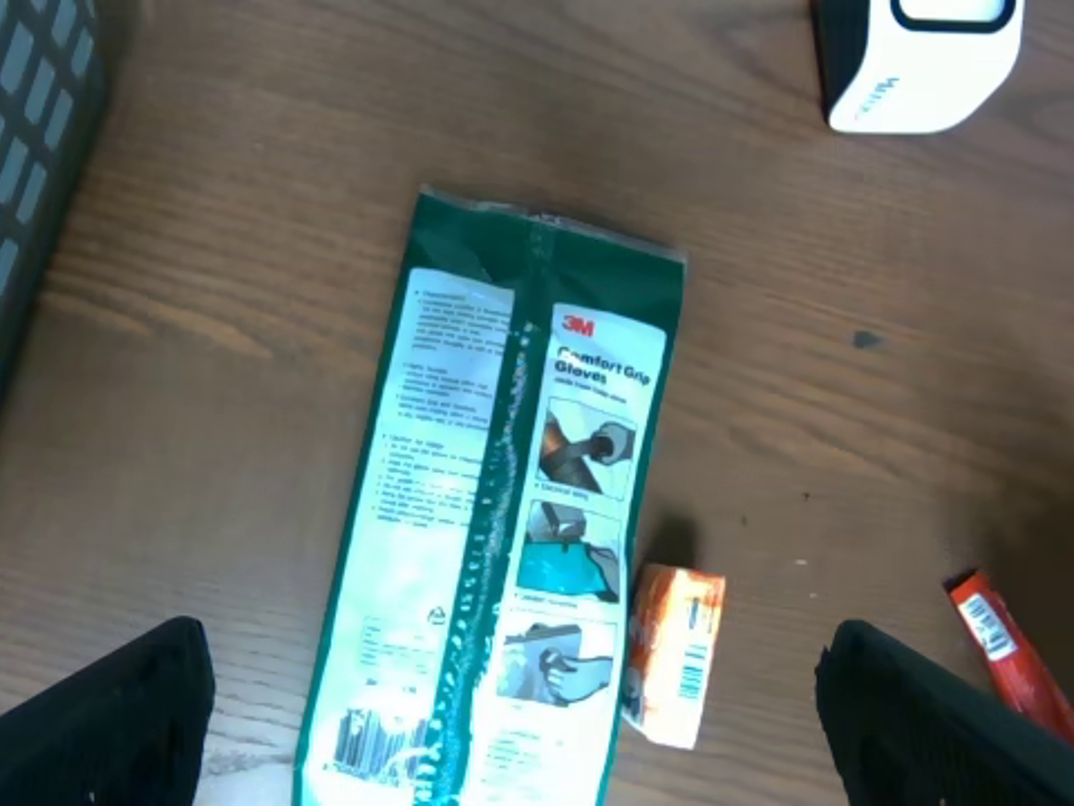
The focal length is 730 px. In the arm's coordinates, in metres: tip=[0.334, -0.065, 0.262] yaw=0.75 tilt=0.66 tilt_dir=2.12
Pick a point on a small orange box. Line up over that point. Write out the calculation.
Small orange box: at (676, 614)
Spot straight below the gripper: (427, 577)
Error right in the picture ≈ 0.110 m
Error up in the picture ≈ -0.016 m
Picture right, in the arm's axes = (cos(yaw), sin(yaw)) = (cos(0.75), sin(0.75)) = (0.732, 0.682)
Picture up, in the arm's axes = (-sin(yaw), cos(yaw)) = (-0.682, 0.732)
Move = error right × picture right + error up × picture up = 0.110 × (0.732, 0.682) + (-0.016) × (-0.682, 0.732) = (0.091, 0.063) m
Goal = tip + move = (0.334, -0.065) + (0.091, 0.063) = (0.425, -0.002) m
Distance to move = √(0.091² + 0.063²) = 0.111 m
Lined up before the move (within 0.02 m)? 0.111 ≥ 0.02, so no
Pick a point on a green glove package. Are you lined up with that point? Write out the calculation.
Green glove package: at (477, 614)
Spot straight below the gripper: (427, 577)
Error right in the picture ≈ 0.022 m
Error up in the picture ≈ -0.016 m
Picture right, in the arm's axes = (cos(yaw), sin(yaw)) = (cos(0.75), sin(0.75)) = (0.732, 0.682)
Picture up, in the arm's axes = (-sin(yaw), cos(yaw)) = (-0.682, 0.732)
Move = error right × picture right + error up × picture up = 0.022 × (0.732, 0.682) + (-0.016) × (-0.682, 0.732) = (0.027, 0.003) m
Goal = tip + move = (0.334, -0.065) + (0.027, 0.003) = (0.361, -0.062) m
Distance to move = √(0.027² + 0.003²) = 0.027 m
Lined up (within 0.02 m)? 0.027 ≥ 0.02, so no
